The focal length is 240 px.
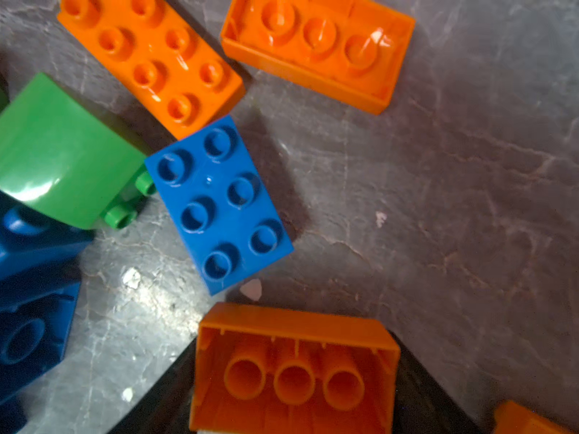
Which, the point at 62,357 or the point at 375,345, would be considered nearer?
the point at 375,345

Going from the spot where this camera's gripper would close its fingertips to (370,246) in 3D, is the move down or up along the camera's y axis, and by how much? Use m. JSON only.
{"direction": "up", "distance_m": 0.037}

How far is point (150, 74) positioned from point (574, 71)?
17.4cm

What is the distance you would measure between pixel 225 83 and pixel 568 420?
194mm

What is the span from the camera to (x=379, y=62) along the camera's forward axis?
3.54 inches

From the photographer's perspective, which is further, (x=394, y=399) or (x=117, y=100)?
(x=117, y=100)

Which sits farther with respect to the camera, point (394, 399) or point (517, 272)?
point (517, 272)

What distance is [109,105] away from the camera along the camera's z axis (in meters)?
0.097

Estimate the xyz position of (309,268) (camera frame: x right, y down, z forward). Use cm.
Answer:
(0.8, 2.0, 10.2)

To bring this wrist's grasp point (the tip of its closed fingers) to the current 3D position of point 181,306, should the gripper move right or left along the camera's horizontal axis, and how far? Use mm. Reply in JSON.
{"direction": "left", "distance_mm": 43}

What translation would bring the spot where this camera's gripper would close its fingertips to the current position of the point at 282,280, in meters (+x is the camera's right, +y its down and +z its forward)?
(-0.002, -0.024, 0.006)

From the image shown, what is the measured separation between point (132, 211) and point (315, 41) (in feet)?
0.296

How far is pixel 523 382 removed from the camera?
0.107 m

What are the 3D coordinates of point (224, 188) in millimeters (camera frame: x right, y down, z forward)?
(-20, -8, 77)

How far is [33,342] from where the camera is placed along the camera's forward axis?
3.40 inches

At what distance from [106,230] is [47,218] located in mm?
20

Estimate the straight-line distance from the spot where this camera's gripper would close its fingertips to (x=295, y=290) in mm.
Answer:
21

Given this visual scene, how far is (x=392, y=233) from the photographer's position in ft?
0.337

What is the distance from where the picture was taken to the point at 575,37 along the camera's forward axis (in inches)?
4.07

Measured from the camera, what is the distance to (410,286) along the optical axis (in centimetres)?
10.4

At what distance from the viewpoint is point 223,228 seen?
8.0cm

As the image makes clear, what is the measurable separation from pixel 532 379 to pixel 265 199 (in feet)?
0.445

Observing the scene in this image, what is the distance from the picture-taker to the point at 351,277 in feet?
0.336

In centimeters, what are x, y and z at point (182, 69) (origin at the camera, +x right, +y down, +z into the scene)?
(-3.9, -5.1, 8.8)

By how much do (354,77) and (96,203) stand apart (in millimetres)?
99
